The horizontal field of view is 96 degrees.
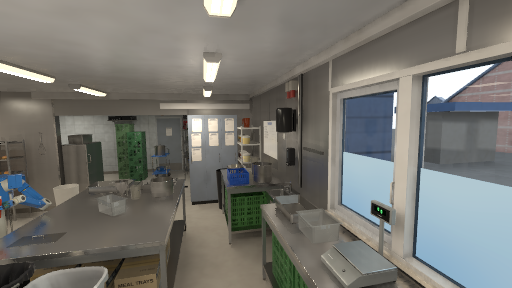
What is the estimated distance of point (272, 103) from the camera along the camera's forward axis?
4044mm

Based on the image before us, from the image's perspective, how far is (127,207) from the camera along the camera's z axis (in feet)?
8.597

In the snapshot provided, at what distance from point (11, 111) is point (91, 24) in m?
4.935

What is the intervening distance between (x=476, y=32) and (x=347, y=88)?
926mm

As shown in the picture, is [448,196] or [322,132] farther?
[322,132]

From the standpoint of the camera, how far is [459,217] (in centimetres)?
118.6

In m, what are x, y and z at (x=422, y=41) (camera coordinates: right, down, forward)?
(0.913, -0.562, 1.272)

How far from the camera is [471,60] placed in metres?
1.034

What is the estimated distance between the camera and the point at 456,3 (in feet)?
3.601

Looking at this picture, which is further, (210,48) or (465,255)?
(210,48)

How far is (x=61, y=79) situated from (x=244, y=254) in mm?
3690

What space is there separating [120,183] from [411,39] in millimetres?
3258

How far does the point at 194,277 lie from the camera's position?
2.777 m

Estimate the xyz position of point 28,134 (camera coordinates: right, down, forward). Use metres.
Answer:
(-4.660, -0.195, 4.755)

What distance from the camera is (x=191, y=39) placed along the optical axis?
1834 millimetres

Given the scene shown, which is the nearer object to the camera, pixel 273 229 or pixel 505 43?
pixel 505 43

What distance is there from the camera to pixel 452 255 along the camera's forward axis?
1226 millimetres

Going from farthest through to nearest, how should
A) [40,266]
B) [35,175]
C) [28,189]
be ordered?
[35,175], [28,189], [40,266]

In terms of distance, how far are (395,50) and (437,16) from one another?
0.911 feet

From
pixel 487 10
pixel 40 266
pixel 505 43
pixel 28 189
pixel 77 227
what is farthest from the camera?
pixel 28 189

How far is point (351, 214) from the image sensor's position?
200.4 centimetres

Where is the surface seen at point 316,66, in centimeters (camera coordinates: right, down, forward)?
(62.9, -80.6, 241.3)

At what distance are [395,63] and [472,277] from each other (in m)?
1.215
